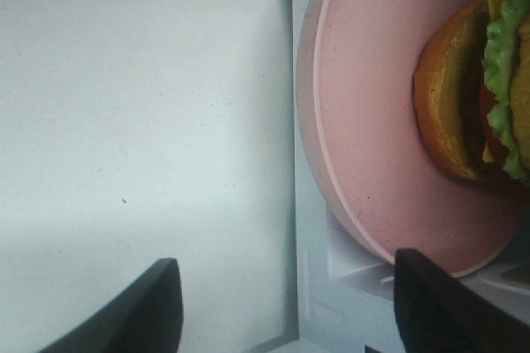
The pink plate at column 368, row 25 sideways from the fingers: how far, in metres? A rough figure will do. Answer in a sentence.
For the fingers to line up with the pink plate at column 368, row 25, the hand should shift 0.05 metres right.

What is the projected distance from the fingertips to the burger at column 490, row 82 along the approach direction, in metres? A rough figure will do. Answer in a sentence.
Along the tool axis, the burger at column 490, row 82 sits beyond the tool tip by 0.12 metres.

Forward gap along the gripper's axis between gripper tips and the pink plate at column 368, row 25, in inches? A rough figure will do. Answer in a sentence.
Along the tool axis, the pink plate at column 368, row 25 sits beyond the tool tip by 6 inches.

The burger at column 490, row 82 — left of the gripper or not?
no

